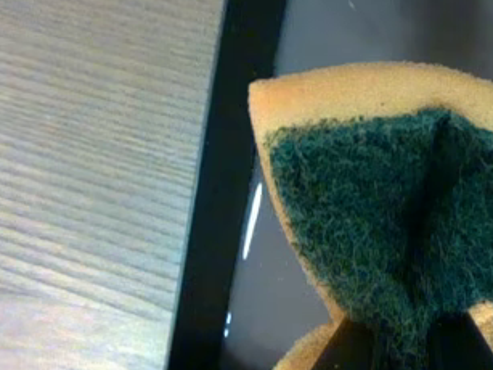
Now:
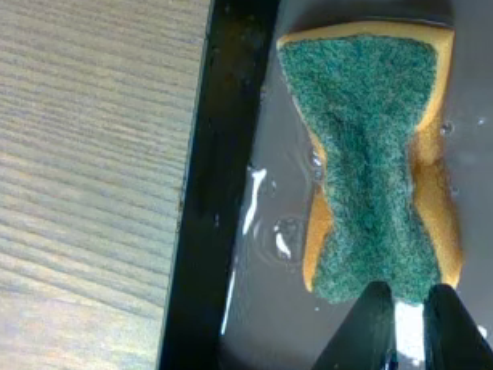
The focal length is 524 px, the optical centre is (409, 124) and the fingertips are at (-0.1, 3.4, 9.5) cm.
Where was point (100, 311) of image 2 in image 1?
[108, 314]
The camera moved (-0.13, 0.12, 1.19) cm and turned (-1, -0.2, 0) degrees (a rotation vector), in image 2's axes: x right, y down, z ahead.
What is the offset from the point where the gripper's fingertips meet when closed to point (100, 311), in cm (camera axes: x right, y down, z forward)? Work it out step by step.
In image 1: (108, 314)
Lens distortion: small, but there's too little parallax to triangulate reliably
Depth: about 21.7 cm
Right of the camera: about -13.0 cm
Down from the camera: about 7.8 cm
Offset = (right, down, depth) - fingertips = (-13.0, 7.8, 21.7) - (-0.1, 3.4, 9.5) = (-12.9, 4.4, 12.2) cm
Would the fingertips close on that exact spot? no
